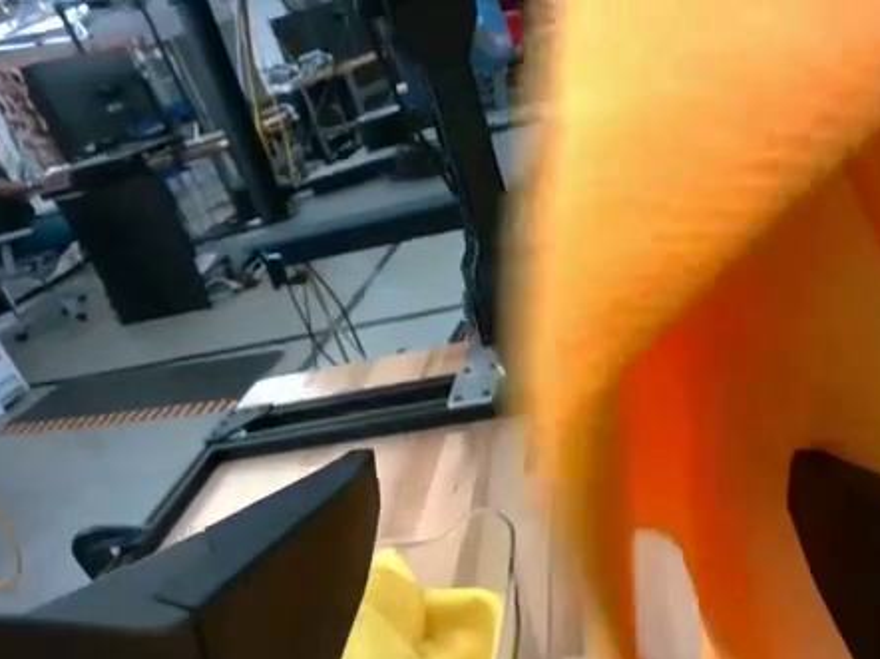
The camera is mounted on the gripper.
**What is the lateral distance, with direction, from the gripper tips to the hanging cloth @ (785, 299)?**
30 millimeters right

